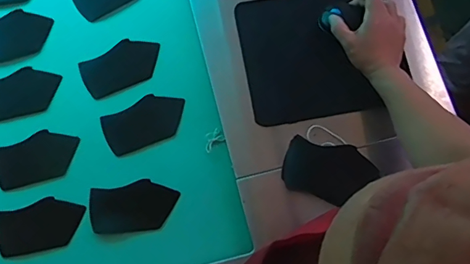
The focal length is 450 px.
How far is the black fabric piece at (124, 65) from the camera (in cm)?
73.0
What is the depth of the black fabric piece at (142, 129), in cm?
71.0
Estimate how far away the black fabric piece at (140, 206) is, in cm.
66.7
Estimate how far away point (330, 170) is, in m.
0.650
